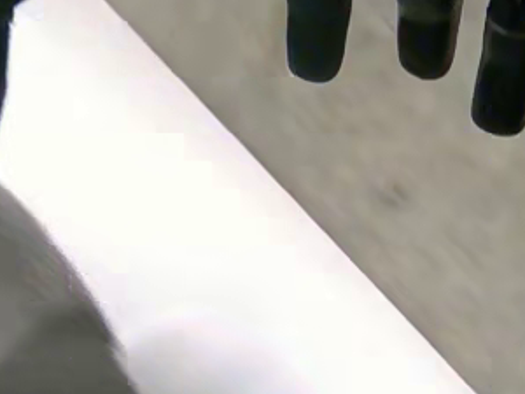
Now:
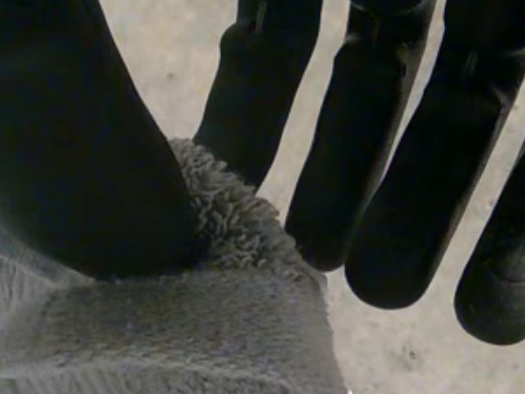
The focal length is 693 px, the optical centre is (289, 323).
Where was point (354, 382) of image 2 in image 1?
[333, 226]
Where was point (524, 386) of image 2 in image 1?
[524, 223]
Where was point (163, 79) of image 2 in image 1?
out of view
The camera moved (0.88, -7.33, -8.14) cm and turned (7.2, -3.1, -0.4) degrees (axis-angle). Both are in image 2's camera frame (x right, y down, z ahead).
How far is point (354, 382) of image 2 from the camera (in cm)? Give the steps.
Same point in image 1: (333, 226)
Lens distortion: small
Corrected for the turn = (333, 226) rotated by (-7.2, 3.1, 0.4) degrees = (371, 314)
Parallax in y = 314 − 382 = -68 px
Pixels from centre = 314 − 323 = -9 px
Depth = (focal length × move down − pixels from centre × move ahead) ÷ parallax = (693 × (-7.33) − (-9) × (-8.14)) ÷ (-68) = (-5079.69 − 73.26) ÷ (-68) = -5152.95 ÷ (-68) = 75.8 cm
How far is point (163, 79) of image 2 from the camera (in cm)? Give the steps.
Same point in image 1: out of view, so can't triangulate
Depth ≈ 80.1 cm
